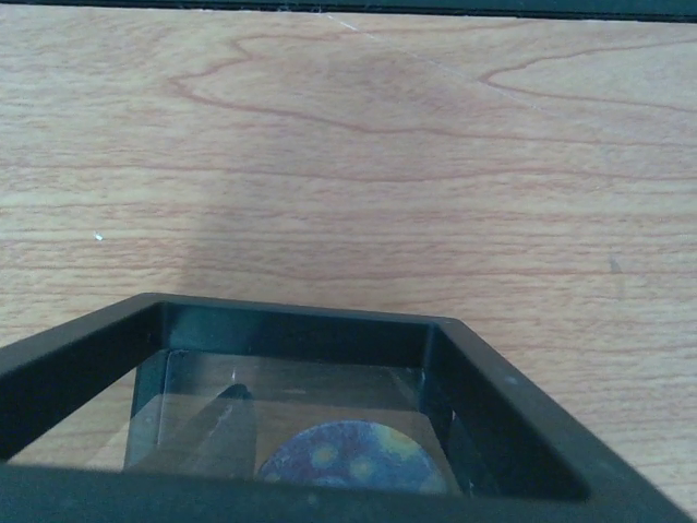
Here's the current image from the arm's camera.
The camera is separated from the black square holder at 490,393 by 2.4 inches.
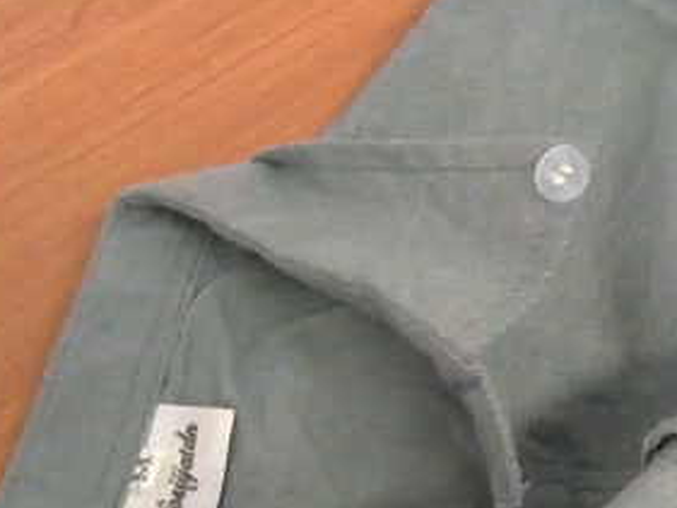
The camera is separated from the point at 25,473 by 8.9 inches.
